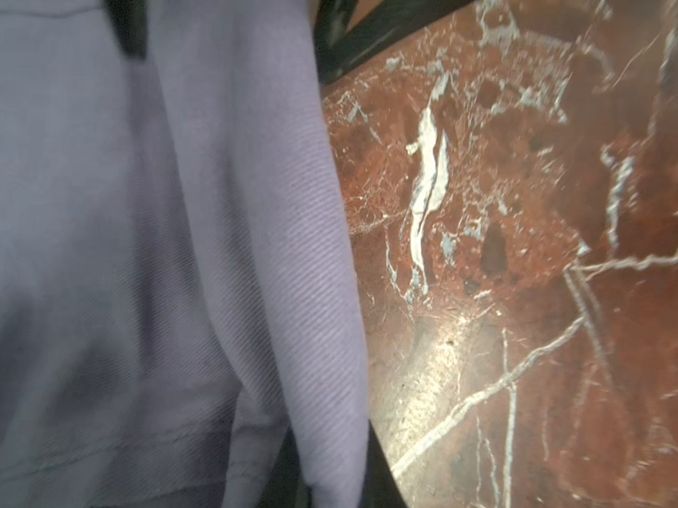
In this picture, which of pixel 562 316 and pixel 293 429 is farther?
pixel 562 316

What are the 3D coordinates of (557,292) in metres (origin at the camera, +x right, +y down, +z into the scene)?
(0.114, 0.019, 0.155)

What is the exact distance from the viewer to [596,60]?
19.1 centimetres

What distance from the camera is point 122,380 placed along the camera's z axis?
0.112 meters

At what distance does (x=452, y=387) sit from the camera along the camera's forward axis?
13.9 cm

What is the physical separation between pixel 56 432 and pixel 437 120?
0.226 m

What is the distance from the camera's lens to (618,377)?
148 millimetres

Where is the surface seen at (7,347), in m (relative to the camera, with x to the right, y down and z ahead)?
(-0.131, 0.035, 0.107)

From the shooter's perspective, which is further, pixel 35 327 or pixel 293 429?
pixel 35 327

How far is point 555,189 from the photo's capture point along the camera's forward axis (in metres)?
0.168

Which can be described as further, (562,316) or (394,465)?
(562,316)

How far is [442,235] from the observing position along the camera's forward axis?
15.4cm

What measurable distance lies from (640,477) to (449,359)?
0.330 feet

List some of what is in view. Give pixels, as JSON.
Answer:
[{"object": "fabric", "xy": [274, 264]}]

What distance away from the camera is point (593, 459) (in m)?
0.139

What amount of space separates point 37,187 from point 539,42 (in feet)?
0.946

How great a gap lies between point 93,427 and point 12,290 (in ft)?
0.201

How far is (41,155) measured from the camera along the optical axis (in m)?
0.119
